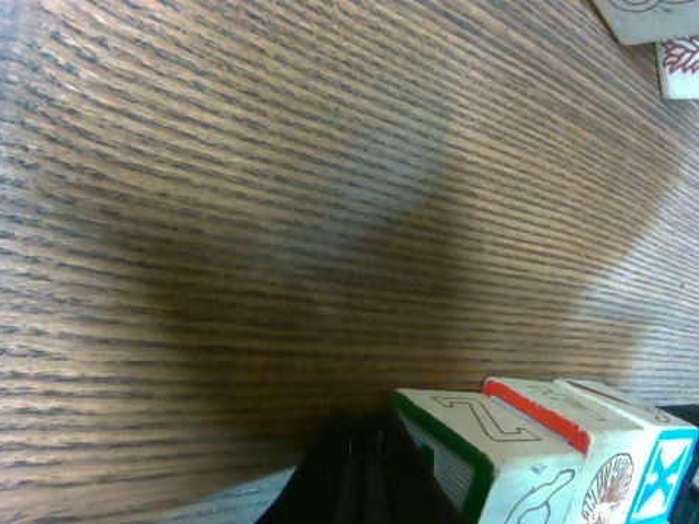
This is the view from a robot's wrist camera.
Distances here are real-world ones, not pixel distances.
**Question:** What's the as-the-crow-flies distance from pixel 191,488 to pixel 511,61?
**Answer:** ~10.6 cm

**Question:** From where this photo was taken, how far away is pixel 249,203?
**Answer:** Depth: 7.8 cm.

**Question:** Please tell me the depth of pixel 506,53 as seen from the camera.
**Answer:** Close to 9.9 cm.

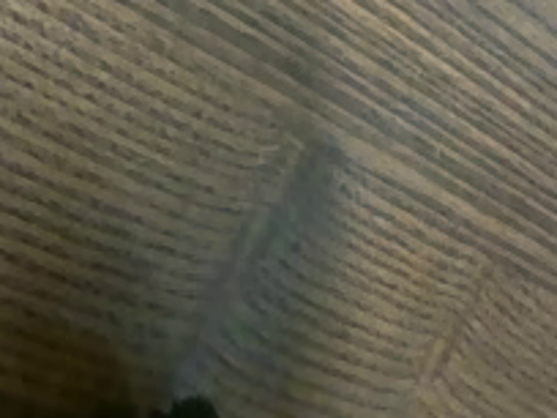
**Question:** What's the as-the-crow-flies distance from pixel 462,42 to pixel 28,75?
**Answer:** ~5.9 cm

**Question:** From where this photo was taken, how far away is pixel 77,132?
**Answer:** Depth: 9.0 cm.

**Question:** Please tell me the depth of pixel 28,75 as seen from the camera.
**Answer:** Close to 8.6 cm.

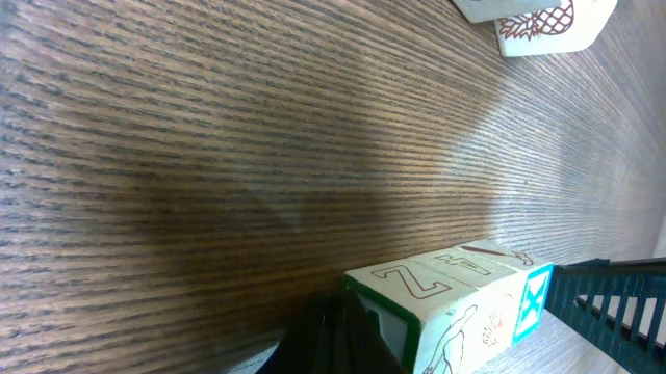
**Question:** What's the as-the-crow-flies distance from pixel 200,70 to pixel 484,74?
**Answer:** ~11.0 cm

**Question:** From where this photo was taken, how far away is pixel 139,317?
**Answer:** Depth: 6.8 cm.

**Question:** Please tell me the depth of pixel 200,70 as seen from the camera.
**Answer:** Close to 6.6 cm.

